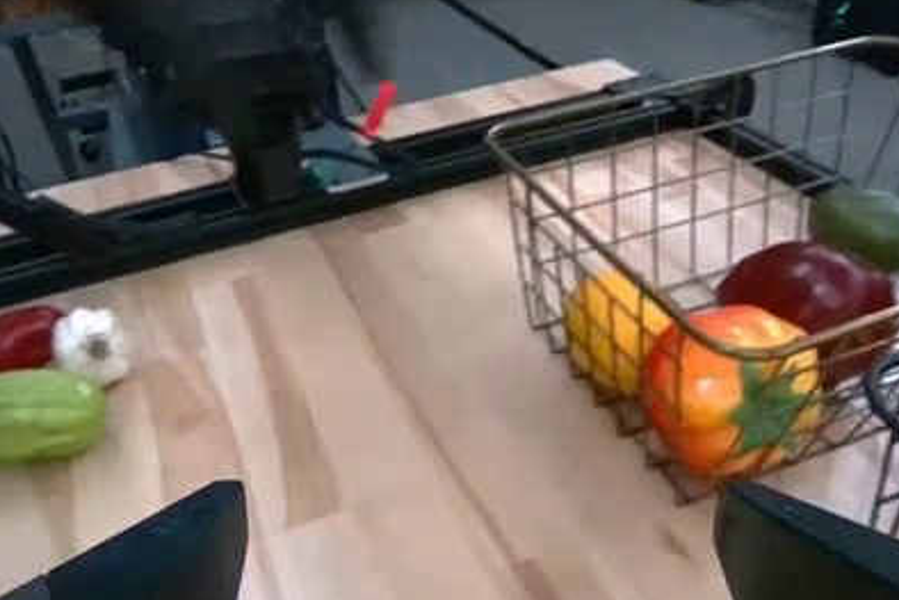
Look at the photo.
In the photo, the white garlic bulb seen at (x=92, y=341) is found to the left of the gripper.
From the end effector fingertips to the orange bell pepper seen at (x=731, y=407) it is 24.0 centimeters.
In the pointing direction, the distance still to close between the jaws and the white garlic bulb seen at (x=92, y=341) is 31.4 centimeters.
